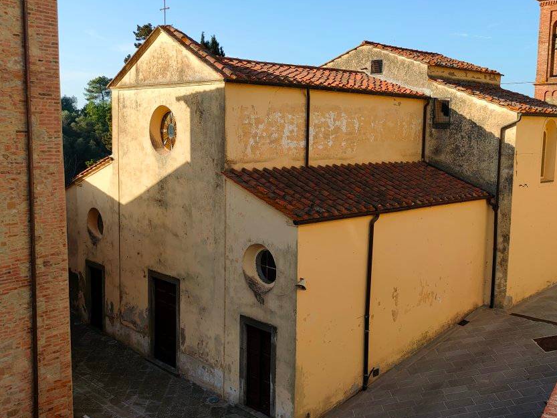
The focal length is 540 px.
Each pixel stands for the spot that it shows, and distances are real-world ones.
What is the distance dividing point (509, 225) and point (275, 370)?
7852mm

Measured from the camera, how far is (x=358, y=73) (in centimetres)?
1598

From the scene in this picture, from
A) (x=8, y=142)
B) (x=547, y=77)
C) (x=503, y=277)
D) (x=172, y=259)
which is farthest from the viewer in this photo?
(x=547, y=77)

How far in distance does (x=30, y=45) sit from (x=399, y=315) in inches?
335

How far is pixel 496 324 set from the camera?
1337 centimetres

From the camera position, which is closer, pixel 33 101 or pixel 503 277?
pixel 33 101

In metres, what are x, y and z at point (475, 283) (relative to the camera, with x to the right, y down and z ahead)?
(5.31, 2.00, 14.22)

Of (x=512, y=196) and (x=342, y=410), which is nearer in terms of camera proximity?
(x=342, y=410)

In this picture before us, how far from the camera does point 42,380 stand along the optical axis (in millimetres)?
8616

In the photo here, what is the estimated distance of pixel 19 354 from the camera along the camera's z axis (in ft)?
27.4

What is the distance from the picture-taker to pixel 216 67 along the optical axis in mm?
10407

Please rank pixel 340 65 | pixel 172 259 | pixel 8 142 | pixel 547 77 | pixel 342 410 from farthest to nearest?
pixel 547 77 → pixel 340 65 → pixel 172 259 → pixel 342 410 → pixel 8 142

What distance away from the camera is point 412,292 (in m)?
11.9

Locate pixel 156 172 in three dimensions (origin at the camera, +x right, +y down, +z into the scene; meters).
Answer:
(-2.70, -0.82, 12.21)

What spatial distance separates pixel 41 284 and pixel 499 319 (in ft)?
35.3

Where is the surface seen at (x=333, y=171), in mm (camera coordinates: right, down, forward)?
(1253, -844, 12050)

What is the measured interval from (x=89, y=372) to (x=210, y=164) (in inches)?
215

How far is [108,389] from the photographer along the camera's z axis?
11482 millimetres

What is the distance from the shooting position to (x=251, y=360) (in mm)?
10228

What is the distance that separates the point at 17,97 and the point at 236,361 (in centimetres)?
590

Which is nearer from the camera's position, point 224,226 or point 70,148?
point 224,226

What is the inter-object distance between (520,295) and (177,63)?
11092mm

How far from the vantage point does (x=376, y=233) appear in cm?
1061
